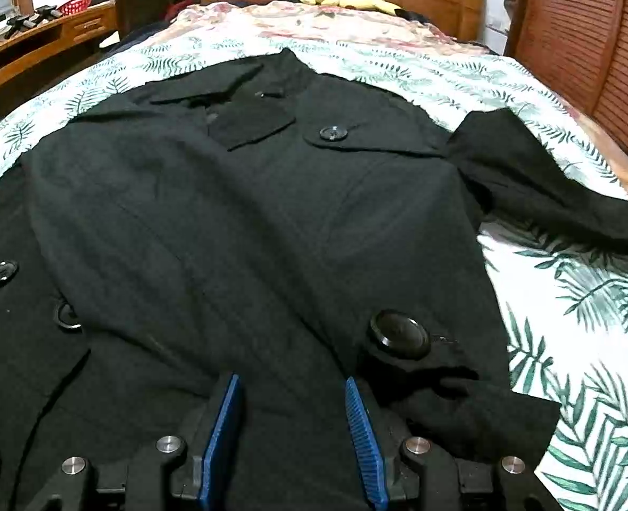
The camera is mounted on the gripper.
The estimated depth of the point at column 68, row 446 from the camera is 8.6 cm.
The point at column 332, row 30 is at a depth of 97.2 cm.
The estimated distance from the point at column 343, row 286 to the point at column 111, row 353 is 11.2 cm.
From where the picture was taken, the point at column 35, row 254 is about 16.1 cm away.
Judging by eye, the point at column 61, row 387 is 10.2 cm from the camera.
Along the camera's viewing axis, the point at column 477, row 353 is 13.9 cm out.
From where the picture was taken, the point at column 343, row 286 is about 15.2 cm away.
In camera coordinates, the point at column 111, row 353 has a depth of 12.1 cm.
